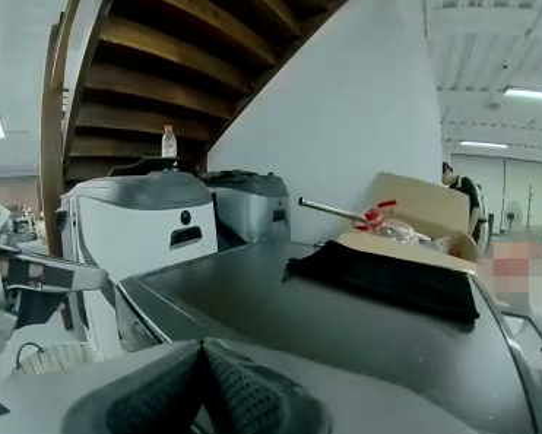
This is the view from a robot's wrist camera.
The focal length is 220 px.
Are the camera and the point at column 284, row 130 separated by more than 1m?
yes
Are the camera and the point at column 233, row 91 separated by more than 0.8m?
yes
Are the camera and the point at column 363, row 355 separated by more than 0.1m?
yes
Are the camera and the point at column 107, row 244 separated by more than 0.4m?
yes
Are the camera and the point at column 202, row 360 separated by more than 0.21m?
no
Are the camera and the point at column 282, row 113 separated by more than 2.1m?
no
